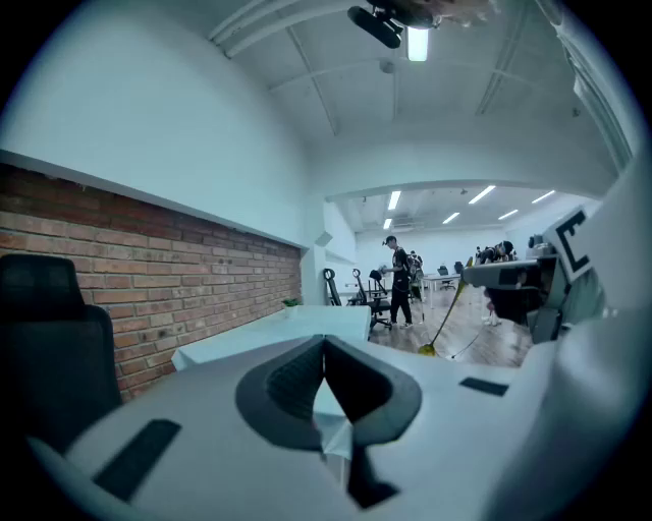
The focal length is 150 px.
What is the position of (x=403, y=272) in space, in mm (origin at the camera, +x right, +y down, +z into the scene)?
(1385, 203, 2571)

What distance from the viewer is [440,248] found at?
15.528ft

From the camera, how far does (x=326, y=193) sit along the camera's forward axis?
1.918 m

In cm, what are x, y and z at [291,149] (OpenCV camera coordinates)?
(-41.1, -133.9, 157.5)

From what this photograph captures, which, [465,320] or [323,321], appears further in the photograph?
[465,320]

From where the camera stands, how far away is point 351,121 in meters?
1.830

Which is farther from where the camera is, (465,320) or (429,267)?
(429,267)

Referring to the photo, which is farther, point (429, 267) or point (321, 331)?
point (429, 267)

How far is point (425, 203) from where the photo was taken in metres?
4.207

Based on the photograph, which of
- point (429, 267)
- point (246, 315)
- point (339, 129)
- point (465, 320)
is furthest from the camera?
point (429, 267)

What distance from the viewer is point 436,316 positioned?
265.7 centimetres

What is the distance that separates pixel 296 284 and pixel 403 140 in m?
2.406

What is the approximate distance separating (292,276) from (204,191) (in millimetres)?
1200

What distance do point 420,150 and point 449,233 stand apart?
4.436m

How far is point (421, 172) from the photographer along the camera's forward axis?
1602 mm

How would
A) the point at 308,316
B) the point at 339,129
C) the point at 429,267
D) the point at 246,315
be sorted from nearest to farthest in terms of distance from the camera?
the point at 246,315 → the point at 308,316 → the point at 339,129 → the point at 429,267

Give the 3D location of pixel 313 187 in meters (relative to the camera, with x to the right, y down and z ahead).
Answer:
(-0.179, -1.004, 1.979)

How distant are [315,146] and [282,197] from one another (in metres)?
1.389

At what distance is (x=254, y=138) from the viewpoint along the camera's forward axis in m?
0.958

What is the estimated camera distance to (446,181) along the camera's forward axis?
1.533 meters

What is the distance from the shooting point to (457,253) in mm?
4536

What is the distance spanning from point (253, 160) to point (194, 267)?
2.802 ft

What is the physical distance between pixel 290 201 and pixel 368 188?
0.984 metres
